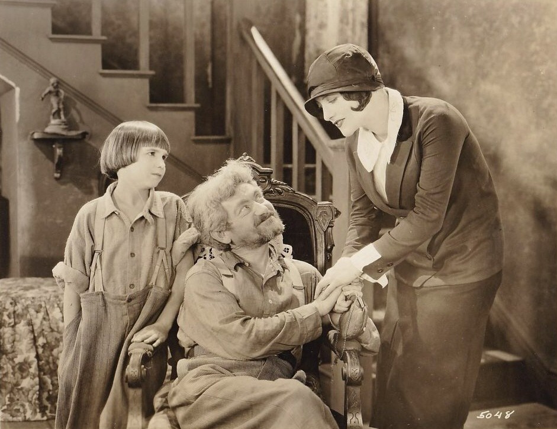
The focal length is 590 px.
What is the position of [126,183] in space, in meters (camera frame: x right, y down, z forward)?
(-0.54, -0.11, 2.11)

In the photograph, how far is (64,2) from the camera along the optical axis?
235 cm

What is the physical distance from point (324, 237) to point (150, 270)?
706mm

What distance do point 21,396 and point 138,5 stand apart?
1730mm

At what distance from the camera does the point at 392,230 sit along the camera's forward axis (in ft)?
6.78

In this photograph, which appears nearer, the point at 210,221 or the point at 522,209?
the point at 210,221

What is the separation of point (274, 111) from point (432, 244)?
962 millimetres

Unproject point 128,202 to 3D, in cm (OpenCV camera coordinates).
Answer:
(-54, -4, 211)

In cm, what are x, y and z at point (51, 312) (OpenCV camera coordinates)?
(-105, 45, 273)

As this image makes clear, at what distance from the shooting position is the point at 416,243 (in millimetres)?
2062

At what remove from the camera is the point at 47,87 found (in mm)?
2379

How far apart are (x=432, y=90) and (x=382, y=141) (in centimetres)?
51

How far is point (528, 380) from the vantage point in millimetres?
2500

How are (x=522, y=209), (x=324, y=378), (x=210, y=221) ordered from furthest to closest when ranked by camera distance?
(x=324, y=378) → (x=522, y=209) → (x=210, y=221)

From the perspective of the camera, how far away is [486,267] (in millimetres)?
2180

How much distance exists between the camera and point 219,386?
6.11 ft

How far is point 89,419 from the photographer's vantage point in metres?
2.12

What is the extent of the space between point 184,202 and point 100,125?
0.55m

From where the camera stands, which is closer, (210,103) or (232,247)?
(232,247)

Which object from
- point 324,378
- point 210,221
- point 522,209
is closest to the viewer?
point 210,221

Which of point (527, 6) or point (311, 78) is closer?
point (311, 78)

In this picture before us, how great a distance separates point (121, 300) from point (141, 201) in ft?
1.17

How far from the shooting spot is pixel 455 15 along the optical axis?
2434 millimetres
